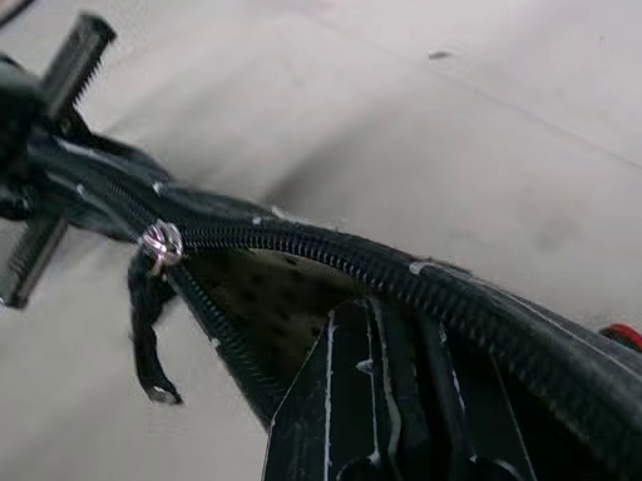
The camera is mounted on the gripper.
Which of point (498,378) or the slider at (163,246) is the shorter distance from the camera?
Point (498,378).
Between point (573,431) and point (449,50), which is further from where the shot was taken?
Point (449,50).
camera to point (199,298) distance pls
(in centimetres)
Approx. 10.9 centimetres.
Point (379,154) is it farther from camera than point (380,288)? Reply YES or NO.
YES.
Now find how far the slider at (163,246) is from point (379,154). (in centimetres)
Approx. 19.0 centimetres.
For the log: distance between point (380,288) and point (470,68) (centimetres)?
Approx. 26.5 centimetres.
